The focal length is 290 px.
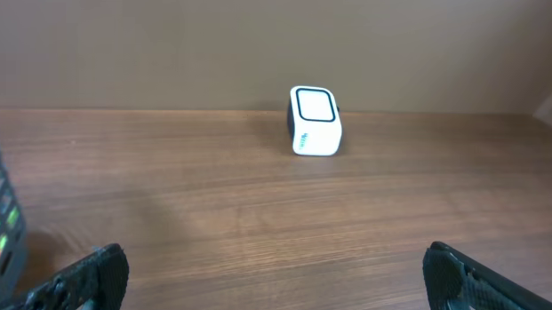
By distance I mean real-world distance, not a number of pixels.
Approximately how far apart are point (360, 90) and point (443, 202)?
319mm

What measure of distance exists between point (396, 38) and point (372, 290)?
1.711 feet

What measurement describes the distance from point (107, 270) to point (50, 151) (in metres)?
0.494

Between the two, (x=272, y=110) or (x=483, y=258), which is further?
(x=272, y=110)

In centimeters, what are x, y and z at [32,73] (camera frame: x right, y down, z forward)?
(-43.2, -14.5, 50.8)

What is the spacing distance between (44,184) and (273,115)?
42.4 cm

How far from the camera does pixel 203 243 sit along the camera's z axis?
1.216 ft

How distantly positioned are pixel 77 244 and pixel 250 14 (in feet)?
1.487

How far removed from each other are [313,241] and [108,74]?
47.7 cm

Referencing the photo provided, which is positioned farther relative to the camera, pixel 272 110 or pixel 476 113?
pixel 476 113

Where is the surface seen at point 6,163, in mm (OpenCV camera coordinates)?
(-402, 13, 427)

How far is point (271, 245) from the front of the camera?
383 mm

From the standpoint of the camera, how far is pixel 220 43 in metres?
0.551

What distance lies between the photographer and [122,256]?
3.54 inches

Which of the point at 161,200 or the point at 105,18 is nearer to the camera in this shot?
the point at 161,200

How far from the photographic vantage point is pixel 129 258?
341mm

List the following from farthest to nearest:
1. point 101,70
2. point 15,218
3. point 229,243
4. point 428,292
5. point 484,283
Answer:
1. point 101,70
2. point 229,243
3. point 15,218
4. point 428,292
5. point 484,283

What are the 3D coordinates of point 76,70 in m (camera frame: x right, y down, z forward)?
(-0.365, -0.154, 0.523)

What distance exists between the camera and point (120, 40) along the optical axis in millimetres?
508

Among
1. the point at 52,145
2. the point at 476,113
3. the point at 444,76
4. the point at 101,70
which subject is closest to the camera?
the point at 52,145

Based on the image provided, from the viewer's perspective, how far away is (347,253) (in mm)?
390

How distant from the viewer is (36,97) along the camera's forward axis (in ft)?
1.754

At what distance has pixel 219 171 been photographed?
1.574 feet
